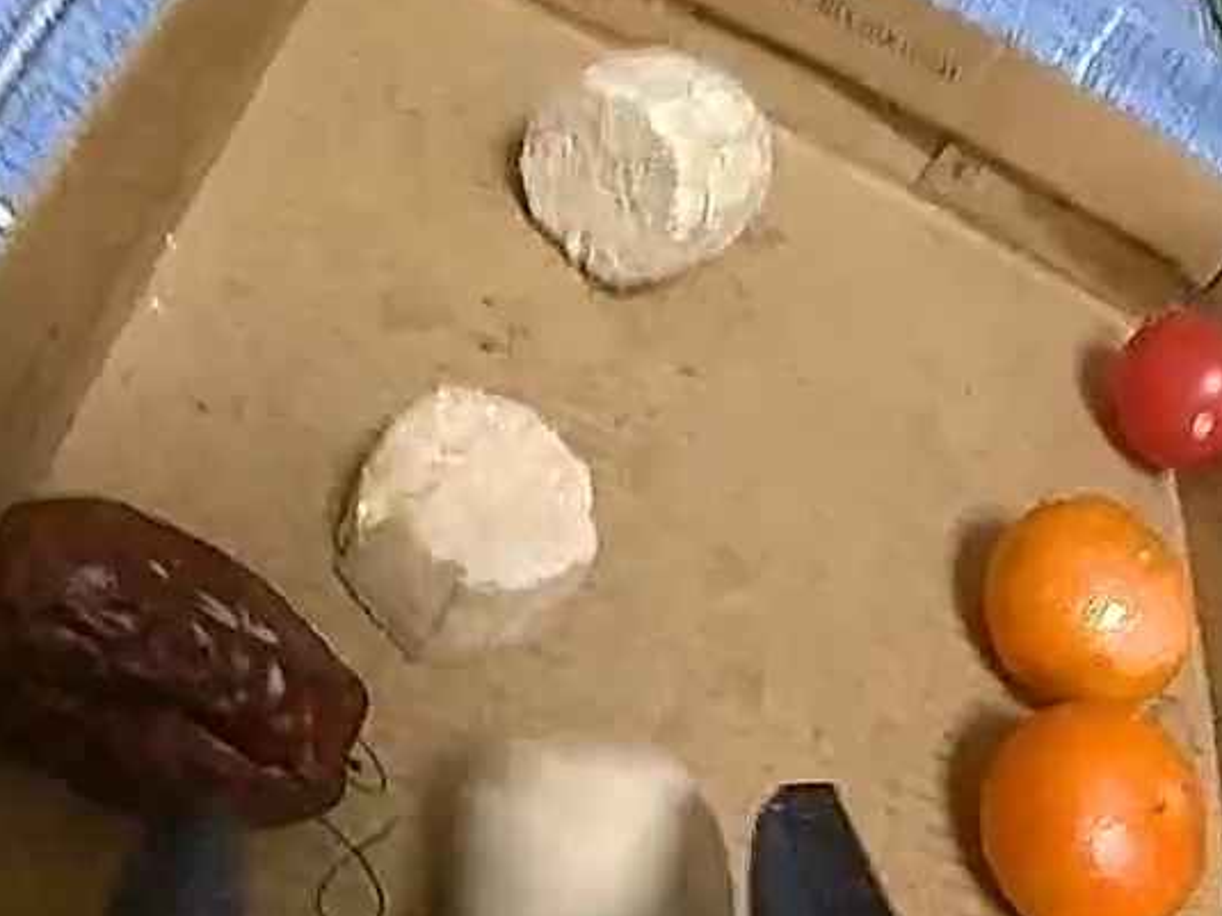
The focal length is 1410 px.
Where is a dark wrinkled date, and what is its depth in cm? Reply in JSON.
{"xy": [117, 652], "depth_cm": 12.9}
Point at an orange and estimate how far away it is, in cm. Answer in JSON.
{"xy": [1081, 807], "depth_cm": 16.6}
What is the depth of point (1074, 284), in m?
0.288
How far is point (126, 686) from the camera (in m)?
0.130
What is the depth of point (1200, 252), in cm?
27.5
